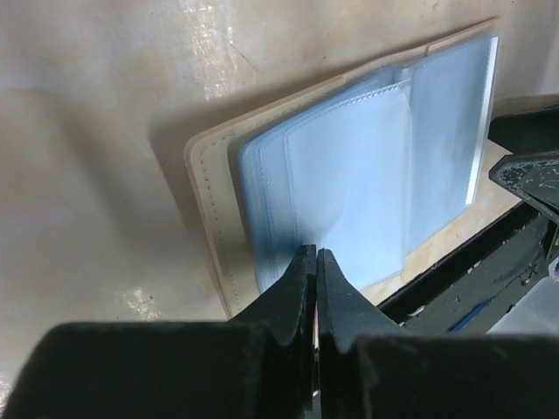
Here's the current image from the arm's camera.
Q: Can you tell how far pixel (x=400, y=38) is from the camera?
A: approximately 137mm
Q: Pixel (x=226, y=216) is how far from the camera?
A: approximately 127mm
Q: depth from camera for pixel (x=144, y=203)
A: approximately 111mm
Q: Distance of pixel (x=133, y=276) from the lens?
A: approximately 119mm
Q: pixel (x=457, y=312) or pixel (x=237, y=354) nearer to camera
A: pixel (x=237, y=354)
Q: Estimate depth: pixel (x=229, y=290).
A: approximately 142mm
